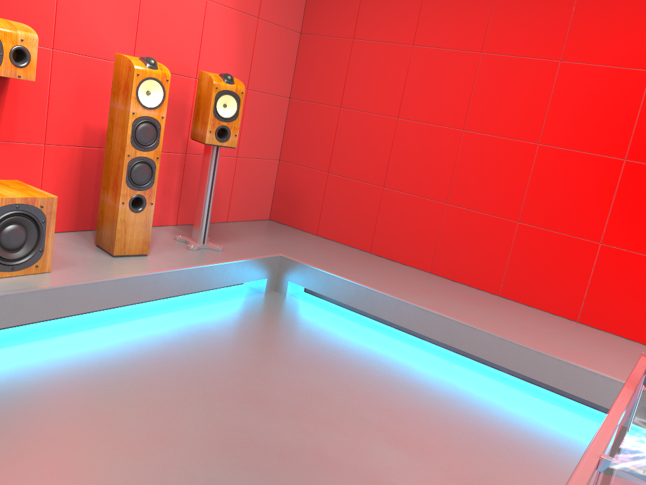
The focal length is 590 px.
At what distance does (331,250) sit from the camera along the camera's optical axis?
14.0 ft

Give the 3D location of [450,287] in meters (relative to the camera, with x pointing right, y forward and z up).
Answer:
(0.83, 3.85, -0.29)

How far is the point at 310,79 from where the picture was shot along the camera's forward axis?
15.1 ft

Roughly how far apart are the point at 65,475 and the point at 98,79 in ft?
7.54

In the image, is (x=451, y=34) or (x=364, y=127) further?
(x=364, y=127)

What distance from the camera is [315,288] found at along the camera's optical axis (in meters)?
3.72

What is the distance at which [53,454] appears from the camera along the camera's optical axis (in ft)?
6.15

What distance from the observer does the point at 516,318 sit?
3.43 m

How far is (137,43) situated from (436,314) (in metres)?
2.33

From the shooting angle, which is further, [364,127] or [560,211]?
[364,127]

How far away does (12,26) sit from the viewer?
8.90 feet

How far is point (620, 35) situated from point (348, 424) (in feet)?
8.72

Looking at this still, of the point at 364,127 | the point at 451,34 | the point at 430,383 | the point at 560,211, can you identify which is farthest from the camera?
the point at 364,127

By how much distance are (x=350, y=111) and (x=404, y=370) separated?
214 cm

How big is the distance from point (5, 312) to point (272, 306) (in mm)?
1543

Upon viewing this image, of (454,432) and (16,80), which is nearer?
(454,432)

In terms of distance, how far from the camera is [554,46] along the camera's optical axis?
356 centimetres

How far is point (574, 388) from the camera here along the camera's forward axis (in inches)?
113

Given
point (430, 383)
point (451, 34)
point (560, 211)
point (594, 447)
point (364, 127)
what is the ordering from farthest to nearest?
1. point (364, 127)
2. point (451, 34)
3. point (560, 211)
4. point (430, 383)
5. point (594, 447)

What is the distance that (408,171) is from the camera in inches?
164

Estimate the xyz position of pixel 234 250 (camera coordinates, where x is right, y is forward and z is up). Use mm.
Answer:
(-561, 3761, -49)

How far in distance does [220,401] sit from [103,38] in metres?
2.16

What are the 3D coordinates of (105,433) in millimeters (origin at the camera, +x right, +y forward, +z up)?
(-745, 2033, -655)
